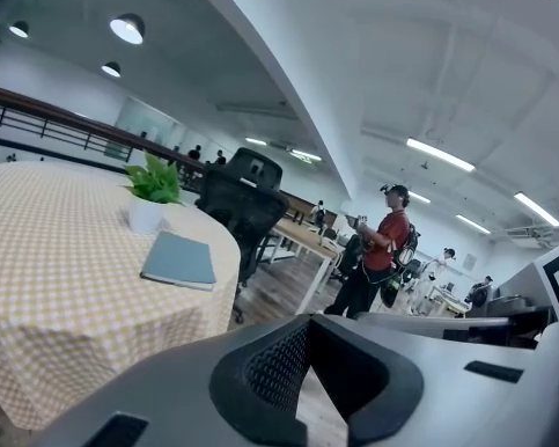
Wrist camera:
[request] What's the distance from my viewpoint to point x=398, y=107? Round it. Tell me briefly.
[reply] Measured from the camera, point x=398, y=107 is 241 cm away.
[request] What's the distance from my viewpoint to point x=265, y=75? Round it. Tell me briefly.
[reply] Measured from the camera, point x=265, y=75 is 307 cm away.
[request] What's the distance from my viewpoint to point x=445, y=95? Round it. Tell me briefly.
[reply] Measured from the camera, point x=445, y=95 is 158 cm away.
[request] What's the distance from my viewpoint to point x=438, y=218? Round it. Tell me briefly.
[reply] Measured from the camera, point x=438, y=218 is 418 cm away.
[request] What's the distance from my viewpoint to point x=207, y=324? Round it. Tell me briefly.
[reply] Measured from the camera, point x=207, y=324 is 33 cm away.
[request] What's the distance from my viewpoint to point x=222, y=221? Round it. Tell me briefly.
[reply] Measured from the camera, point x=222, y=221 is 106 cm away.
